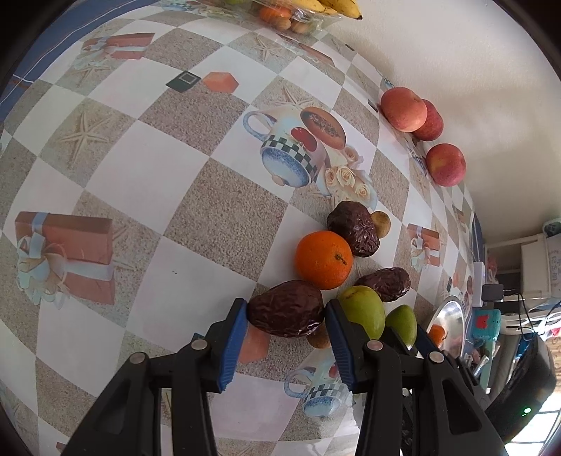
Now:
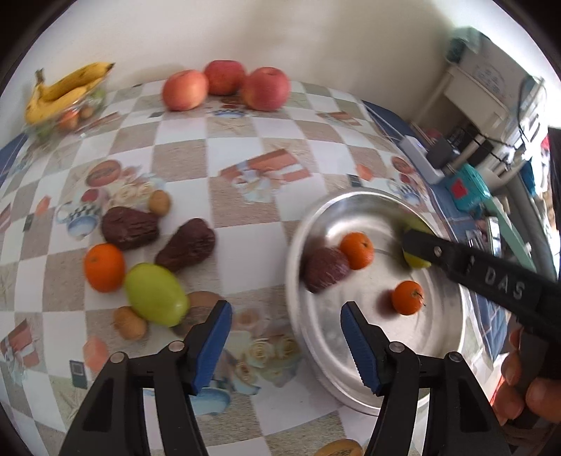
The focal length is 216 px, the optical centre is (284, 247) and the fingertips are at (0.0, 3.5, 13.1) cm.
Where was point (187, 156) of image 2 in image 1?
[395, 187]
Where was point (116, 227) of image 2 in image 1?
[362, 233]
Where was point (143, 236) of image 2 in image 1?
[367, 253]
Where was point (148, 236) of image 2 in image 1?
[367, 254]
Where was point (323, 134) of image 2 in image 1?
[453, 233]
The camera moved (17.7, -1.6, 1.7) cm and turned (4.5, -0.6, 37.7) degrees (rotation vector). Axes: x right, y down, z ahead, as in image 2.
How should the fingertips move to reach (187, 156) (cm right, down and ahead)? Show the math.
Same point in image 1: (395, 187)
Lens distortion: too large to triangulate
Depth ≈ 20.9 cm
Right of the camera ≈ -10.9 cm
Down from the camera ≈ -10.2 cm
Offset = (right, down, depth) - fingertips = (-10.9, -10.2, 20.9) - (0.0, 3.5, 13.1) = (-10.9, -13.7, 7.8) cm
Between the fingers? no
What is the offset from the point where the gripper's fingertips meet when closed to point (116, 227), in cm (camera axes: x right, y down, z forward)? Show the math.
Same point in image 1: (362, 233)
Lens distortion: too large to triangulate
Depth ≈ 13.3 cm
Right of the camera ≈ -13.4 cm
Down from the camera ≈ -1.6 cm
Offset = (right, down, depth) - fingertips = (-13.4, -1.6, 13.3) - (0.0, 3.5, 13.1) = (-13.4, -5.1, 0.2) cm
Between the fingers? no
